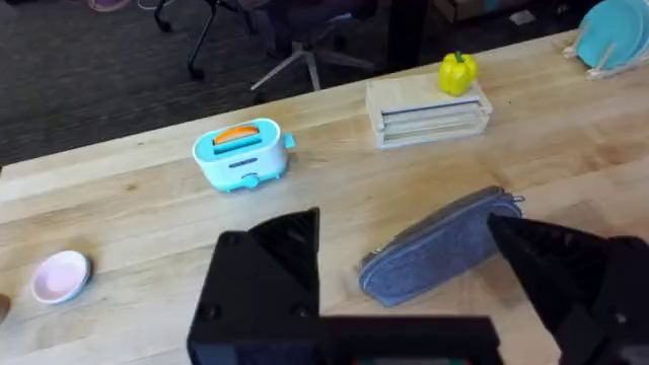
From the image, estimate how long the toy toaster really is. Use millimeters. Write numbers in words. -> one hundred forty-four millimetres
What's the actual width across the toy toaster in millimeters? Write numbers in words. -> ninety-eight millimetres
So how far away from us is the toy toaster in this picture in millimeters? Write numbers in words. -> five hundred forty-eight millimetres
